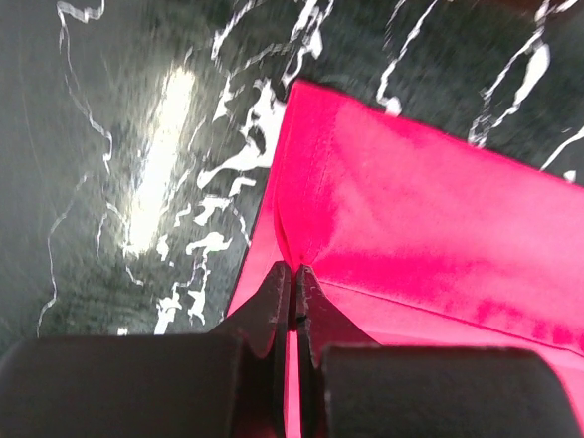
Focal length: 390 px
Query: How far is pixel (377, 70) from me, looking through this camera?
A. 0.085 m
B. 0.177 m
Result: B
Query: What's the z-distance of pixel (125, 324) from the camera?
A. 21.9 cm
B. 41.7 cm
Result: A
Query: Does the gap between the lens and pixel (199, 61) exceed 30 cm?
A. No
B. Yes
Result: A
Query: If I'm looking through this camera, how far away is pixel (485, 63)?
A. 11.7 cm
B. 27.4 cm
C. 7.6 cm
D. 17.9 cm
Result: D
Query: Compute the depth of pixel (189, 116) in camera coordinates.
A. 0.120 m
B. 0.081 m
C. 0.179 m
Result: C
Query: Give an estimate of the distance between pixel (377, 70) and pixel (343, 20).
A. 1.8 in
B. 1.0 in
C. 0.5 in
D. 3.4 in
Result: B
